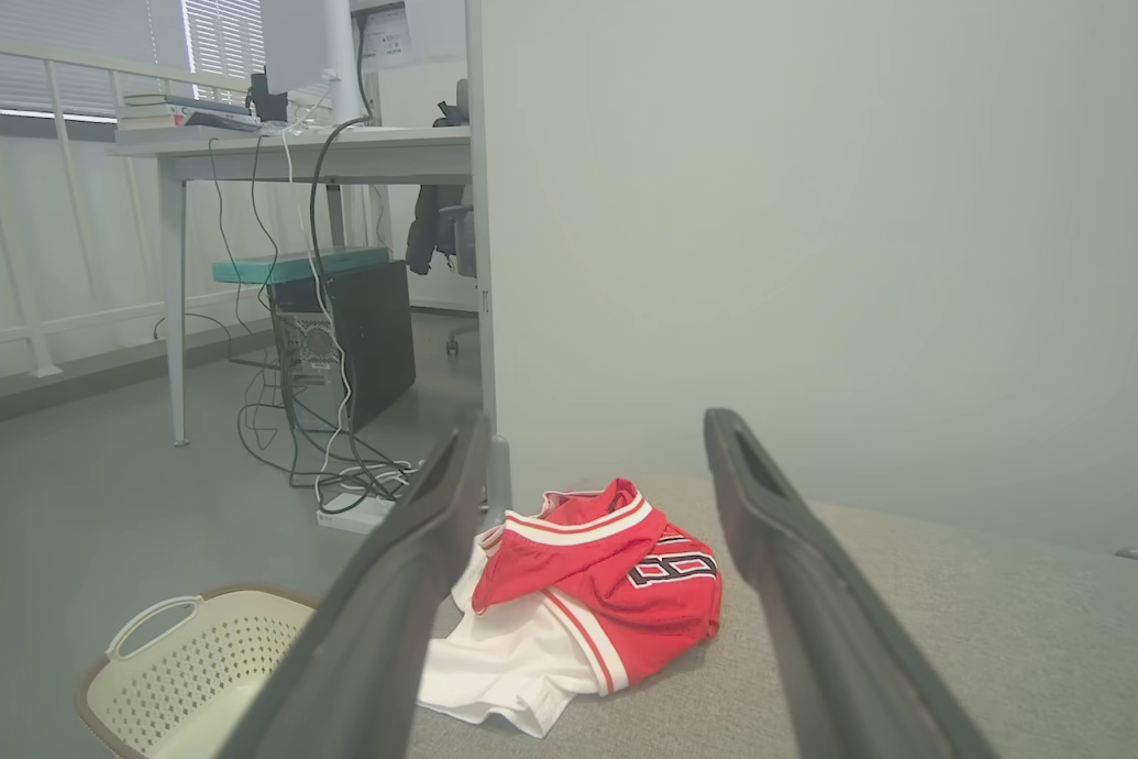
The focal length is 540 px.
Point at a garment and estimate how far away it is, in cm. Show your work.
Position in the image: (588, 573)
Endpoints: (505, 516), (603, 695)
Apparent size = √((603 − 505)² + (695 − 516)²) = 204 px
Real size ≈ 12.8 cm
Distance from the camera = focal length × real size ÷ apparent size = 540 × 12.8 ÷ 204 = 33.9 cm
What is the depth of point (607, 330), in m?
0.88
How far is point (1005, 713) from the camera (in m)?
0.29
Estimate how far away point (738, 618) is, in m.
0.37
